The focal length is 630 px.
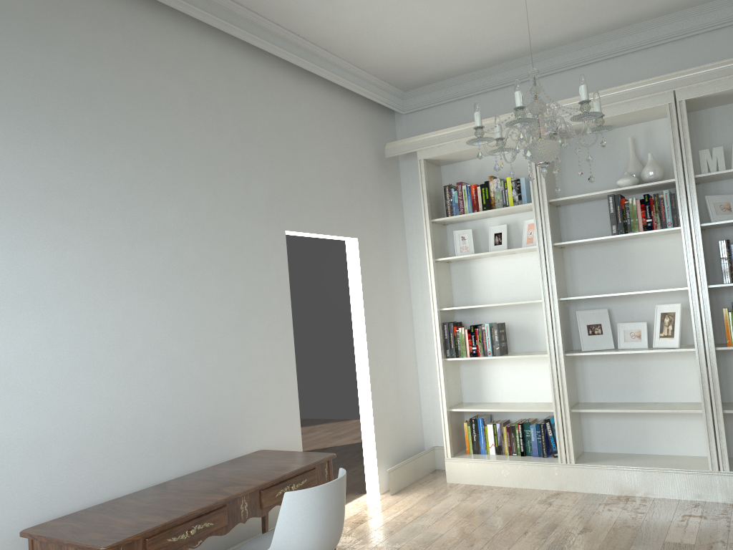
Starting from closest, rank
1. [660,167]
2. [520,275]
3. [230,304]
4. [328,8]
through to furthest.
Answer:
[230,304] → [328,8] → [660,167] → [520,275]

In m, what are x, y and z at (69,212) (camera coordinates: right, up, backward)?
(-1.37, 0.29, -2.93)

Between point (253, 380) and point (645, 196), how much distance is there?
291cm

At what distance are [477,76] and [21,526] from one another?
14.8ft

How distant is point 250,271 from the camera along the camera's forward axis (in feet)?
12.9

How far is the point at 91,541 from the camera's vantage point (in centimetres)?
229

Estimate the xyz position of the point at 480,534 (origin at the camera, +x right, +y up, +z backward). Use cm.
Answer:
(70, -158, -387)

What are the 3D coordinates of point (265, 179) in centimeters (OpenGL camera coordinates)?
(-66, 62, -414)

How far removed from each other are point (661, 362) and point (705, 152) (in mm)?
1510

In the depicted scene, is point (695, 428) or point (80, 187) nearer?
point (80, 187)

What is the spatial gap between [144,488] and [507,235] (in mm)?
3380

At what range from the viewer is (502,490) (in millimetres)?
4734

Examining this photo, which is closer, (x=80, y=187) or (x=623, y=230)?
(x=80, y=187)

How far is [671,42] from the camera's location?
4.60 m

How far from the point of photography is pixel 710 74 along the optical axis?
13.5 ft

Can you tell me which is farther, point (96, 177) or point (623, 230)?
point (623, 230)

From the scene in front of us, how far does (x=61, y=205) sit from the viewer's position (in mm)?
2902

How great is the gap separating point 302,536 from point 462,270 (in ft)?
10.7

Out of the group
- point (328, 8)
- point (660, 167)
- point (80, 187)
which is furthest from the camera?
point (660, 167)

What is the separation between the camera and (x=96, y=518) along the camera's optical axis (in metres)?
2.58

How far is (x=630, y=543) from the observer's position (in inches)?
139

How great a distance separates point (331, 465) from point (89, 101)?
87.2 inches

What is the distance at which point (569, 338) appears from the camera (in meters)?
4.89
